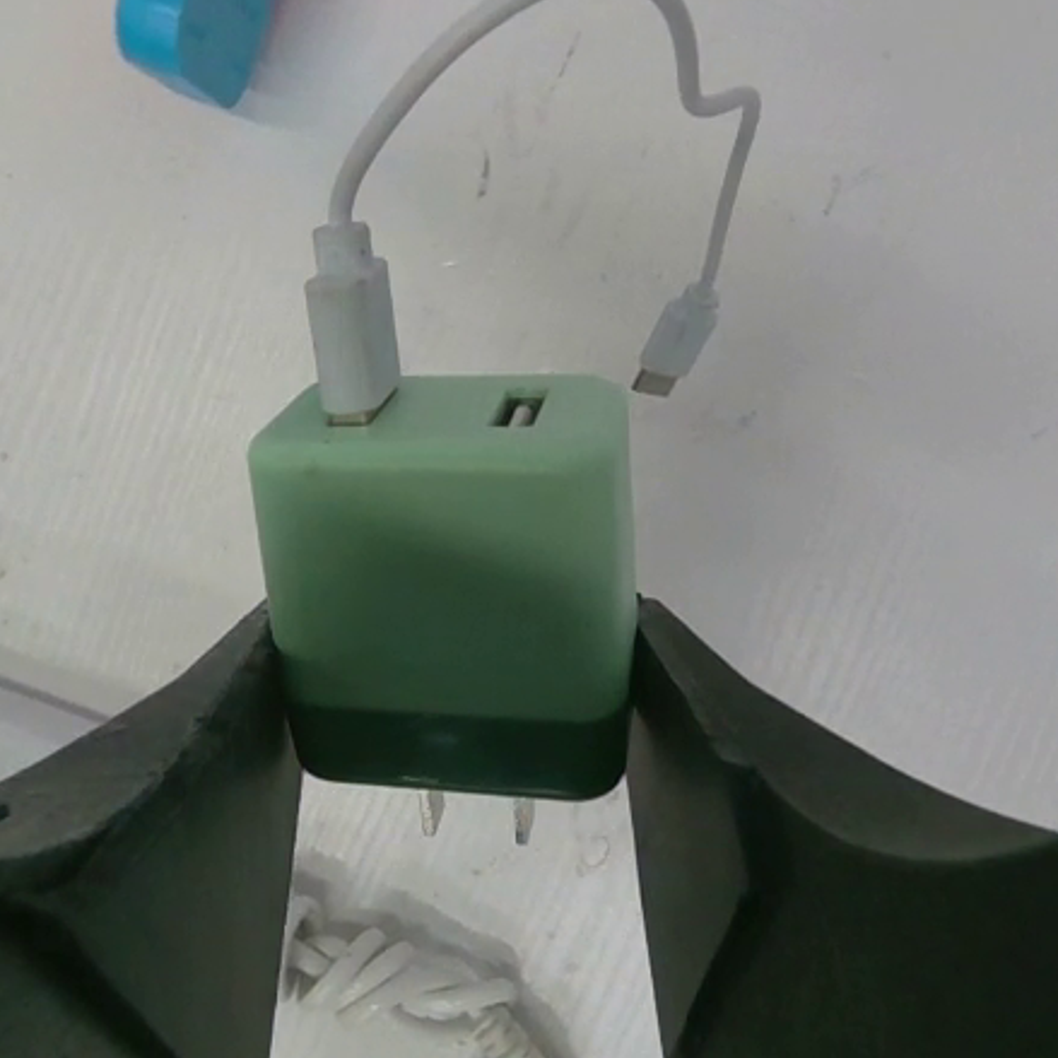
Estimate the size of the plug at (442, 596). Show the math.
True size ≈ 4.9 cm
Edges: (442, 377), (442, 789)
Size in pixels = 789 - 377 = 412 px
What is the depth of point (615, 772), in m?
0.123
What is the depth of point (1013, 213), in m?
0.285
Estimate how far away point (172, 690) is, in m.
0.105
